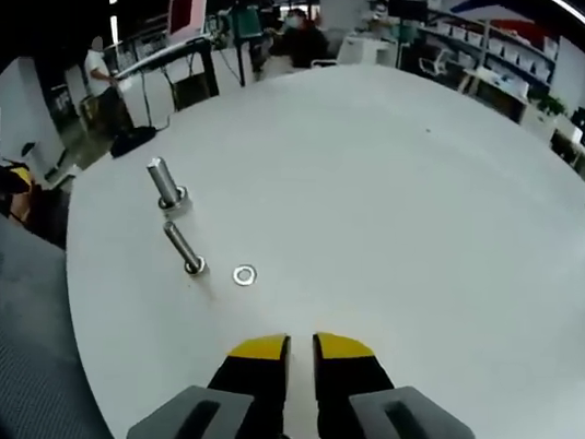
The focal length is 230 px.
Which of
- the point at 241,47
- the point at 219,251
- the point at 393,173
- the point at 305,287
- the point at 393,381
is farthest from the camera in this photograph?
the point at 241,47

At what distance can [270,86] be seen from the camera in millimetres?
547

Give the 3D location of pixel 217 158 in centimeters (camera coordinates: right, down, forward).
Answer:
(-10.6, -8.7, 30.8)

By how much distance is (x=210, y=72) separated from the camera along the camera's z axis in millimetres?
668

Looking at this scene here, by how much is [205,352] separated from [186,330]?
2.4 cm

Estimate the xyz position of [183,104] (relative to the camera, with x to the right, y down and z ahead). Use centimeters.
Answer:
(-96.3, -104.1, 171.6)

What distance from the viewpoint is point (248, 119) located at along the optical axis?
1.294 ft

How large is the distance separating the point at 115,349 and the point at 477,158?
0.550m

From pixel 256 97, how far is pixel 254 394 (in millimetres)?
553

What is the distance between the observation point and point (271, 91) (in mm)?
516

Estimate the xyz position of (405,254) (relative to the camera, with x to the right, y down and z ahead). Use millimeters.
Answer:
(99, 30, 186)

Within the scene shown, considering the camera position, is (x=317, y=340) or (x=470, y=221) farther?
(x=470, y=221)

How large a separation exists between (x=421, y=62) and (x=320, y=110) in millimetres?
4376

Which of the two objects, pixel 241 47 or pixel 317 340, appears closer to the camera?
pixel 317 340

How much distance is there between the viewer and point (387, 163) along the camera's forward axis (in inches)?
11.03

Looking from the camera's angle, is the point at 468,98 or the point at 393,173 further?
the point at 468,98

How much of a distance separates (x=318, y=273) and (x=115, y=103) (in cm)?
373.4

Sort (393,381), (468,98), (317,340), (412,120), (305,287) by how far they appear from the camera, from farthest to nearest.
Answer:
(468,98) > (412,120) > (305,287) > (393,381) > (317,340)

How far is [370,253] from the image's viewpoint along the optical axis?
19.0 centimetres

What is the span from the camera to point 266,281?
0.178 m

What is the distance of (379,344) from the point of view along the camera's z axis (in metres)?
0.138

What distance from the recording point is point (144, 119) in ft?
5.205

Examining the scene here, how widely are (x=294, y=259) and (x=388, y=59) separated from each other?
3.954 meters
